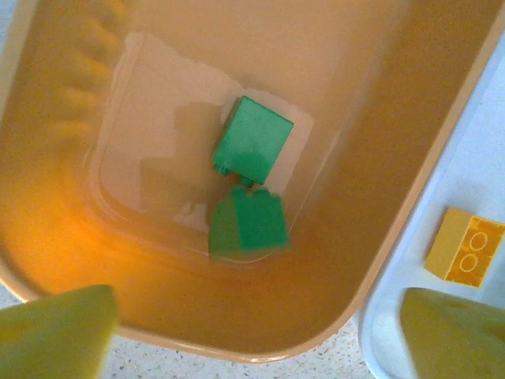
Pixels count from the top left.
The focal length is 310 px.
Suppose a robot labels objects in order along a horizontal pass, and the yellow lego at pixel (469, 238) gets a later label than the green lego at pixel (256, 133). Did it start at the right or left? -> left
Cropping slivers off the image's lower edge, which object is lost sooner, the green lego at pixel (256, 133) or the yellow lego at pixel (469, 238)? -> the yellow lego
If every pixel's x is replaced by image width minus x, does the green lego at pixel (256, 133) then sit to the left or right of the yellow lego at pixel (469, 238)? -> right
